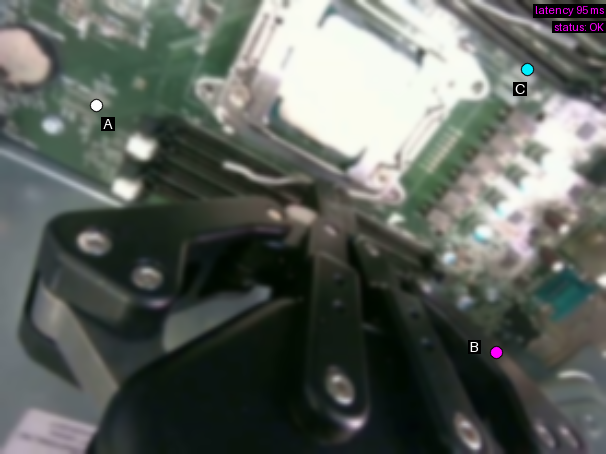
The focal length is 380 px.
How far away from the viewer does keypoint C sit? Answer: 14.6 centimetres.
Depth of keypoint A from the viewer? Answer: Approximately 15.5 centimetres.
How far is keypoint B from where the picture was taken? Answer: Somewhere near 10.0 centimetres.
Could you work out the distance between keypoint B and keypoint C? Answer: ~11.3 centimetres
